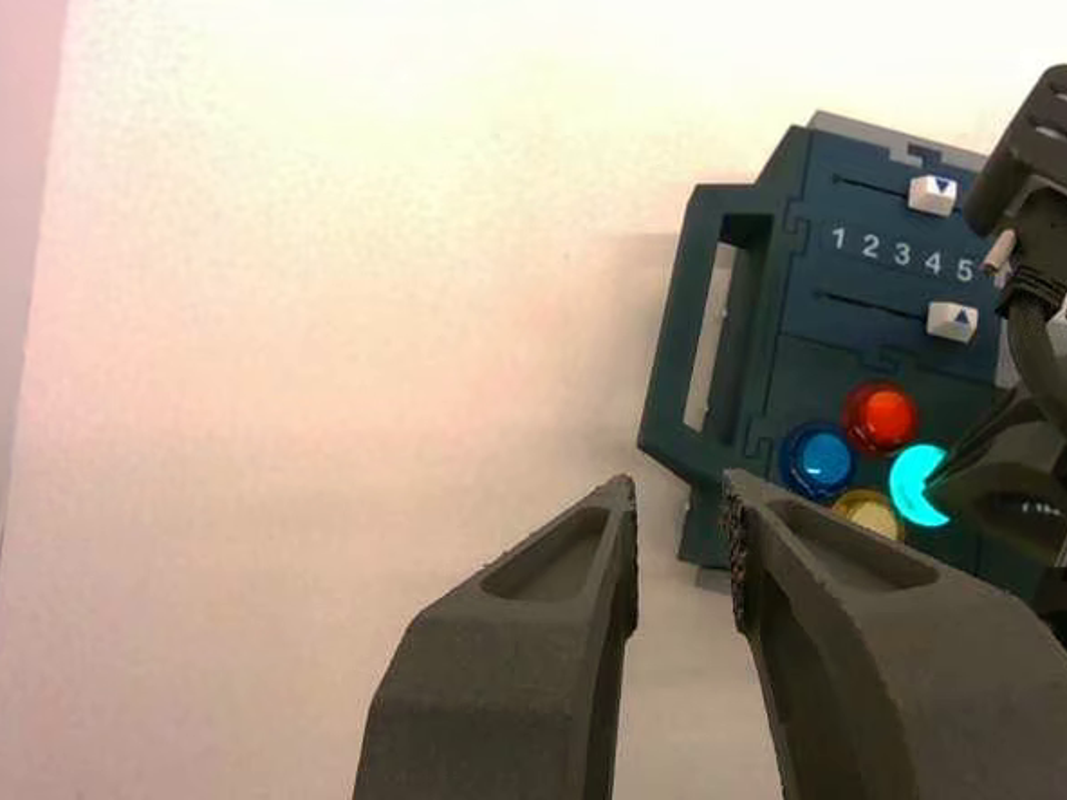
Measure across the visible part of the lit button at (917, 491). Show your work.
Physical span: about 3.3 cm
Edge pixels: (915, 445), (920, 526)
Span in pixels = sqrt((920 - 915)^2 + (526 - 445)^2) = 81 px
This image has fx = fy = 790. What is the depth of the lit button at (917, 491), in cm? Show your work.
Depth = focal length * physical span / span in pixels = 790 * 3.3 / 81 = 32.2 cm
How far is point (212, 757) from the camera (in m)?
0.347
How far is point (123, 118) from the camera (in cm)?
40.2
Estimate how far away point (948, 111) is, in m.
0.466
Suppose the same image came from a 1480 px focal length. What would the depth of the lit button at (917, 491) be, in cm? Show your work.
Depth = focal length * physical span / span in pixels = 1480 * 3.3 / 81 = 60.3 cm
